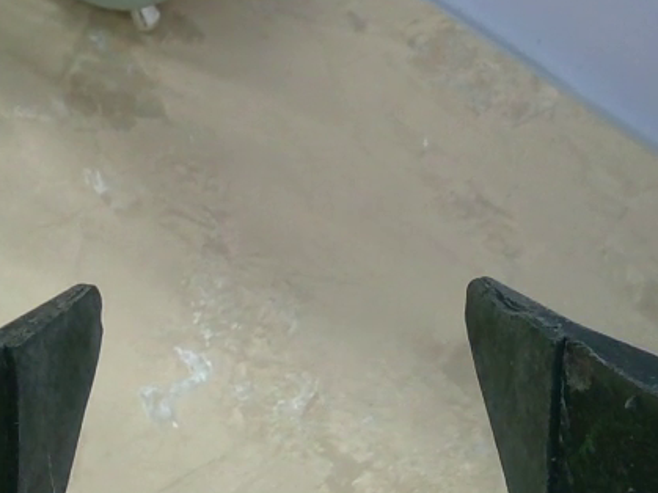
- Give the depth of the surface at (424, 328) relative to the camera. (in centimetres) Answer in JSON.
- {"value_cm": 50.2}
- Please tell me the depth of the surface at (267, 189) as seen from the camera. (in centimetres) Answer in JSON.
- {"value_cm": 50.2}
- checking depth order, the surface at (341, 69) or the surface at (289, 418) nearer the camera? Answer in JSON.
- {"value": "surface at (289, 418)"}
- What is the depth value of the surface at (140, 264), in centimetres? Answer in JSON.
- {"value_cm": 45.3}
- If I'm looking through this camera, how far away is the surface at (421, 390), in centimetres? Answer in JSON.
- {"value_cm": 48.4}
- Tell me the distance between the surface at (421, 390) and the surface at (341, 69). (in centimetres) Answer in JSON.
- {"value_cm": 28.8}
